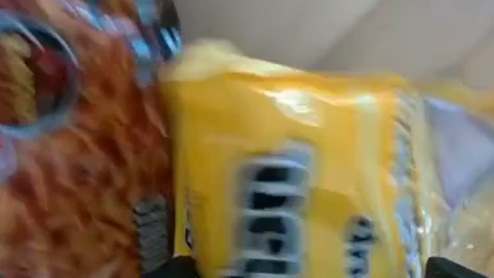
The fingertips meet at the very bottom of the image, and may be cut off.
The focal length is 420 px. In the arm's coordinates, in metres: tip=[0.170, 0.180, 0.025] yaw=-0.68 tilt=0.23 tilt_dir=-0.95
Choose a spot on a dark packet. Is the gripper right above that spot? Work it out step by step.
Dark packet: at (18, 155)
Spot straight below the gripper: (307, 272)
Error right in the picture ≈ -0.062 m
Error up in the picture ≈ 0.036 m
Picture right, in the arm's axes = (cos(yaw), sin(yaw)) = (cos(-0.68), sin(-0.68)) = (0.778, -0.629)
Picture up, in the arm's axes = (-sin(yaw), cos(yaw)) = (0.629, 0.778)
Move = error right × picture right + error up × picture up = -0.062 × (0.778, -0.629) + 0.036 × (0.629, 0.778) = (-0.026, 0.067) m
Target = tip + move = (0.170, 0.180) + (-0.026, 0.067) = (0.144, 0.247) m
Distance to move = √((-0.026)² + 0.067²) = 0.072 m
Lined up (within 0.02 m)? 0.072 ≥ 0.02, so no
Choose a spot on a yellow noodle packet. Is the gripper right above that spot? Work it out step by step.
Yellow noodle packet: at (291, 155)
Spot straight below the gripper: (307, 272)
Error right in the picture ≈ -0.006 m
Error up in the picture ≈ 0.033 m
Picture right, in the arm's axes = (cos(yaw), sin(yaw)) = (cos(-0.68), sin(-0.68)) = (0.778, -0.629)
Picture up, in the arm's axes = (-sin(yaw), cos(yaw)) = (0.629, 0.778)
Move = error right × picture right + error up × picture up = -0.006 × (0.778, -0.629) + 0.033 × (0.629, 0.778) = (0.016, 0.029) m
Target = tip + move = (0.170, 0.180) + (0.016, 0.029) = (0.186, 0.209) m
Distance to move = √(0.016² + 0.029²) = 0.033 m
Lined up (within 0.02 m)? 0.033 ≥ 0.02, so no
